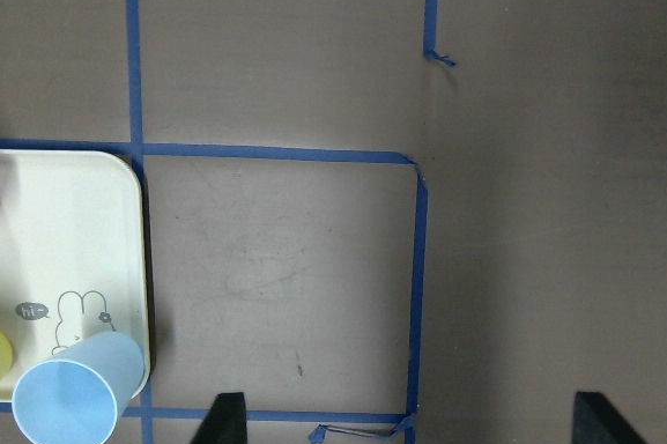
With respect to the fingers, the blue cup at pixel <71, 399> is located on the left.
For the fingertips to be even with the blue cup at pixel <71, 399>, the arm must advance 271 mm.
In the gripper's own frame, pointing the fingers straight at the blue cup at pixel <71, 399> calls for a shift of 267 mm left and 132 mm down.
